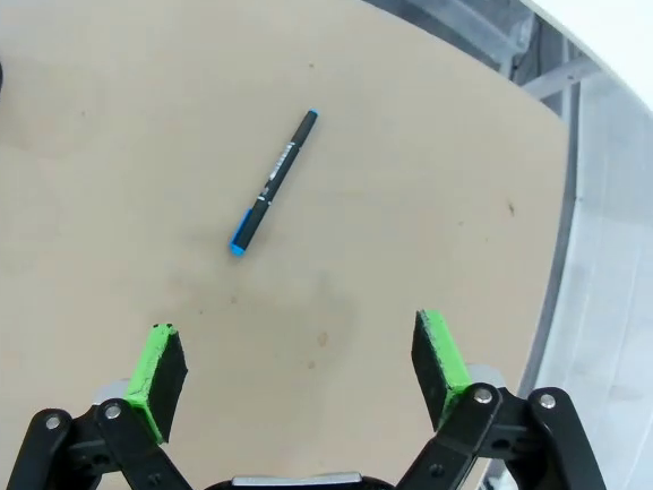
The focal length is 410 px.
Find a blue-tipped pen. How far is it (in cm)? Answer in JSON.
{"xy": [274, 182], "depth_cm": 31.5}
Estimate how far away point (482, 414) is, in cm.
8.3
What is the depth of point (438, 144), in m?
0.357
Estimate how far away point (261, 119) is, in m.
0.324
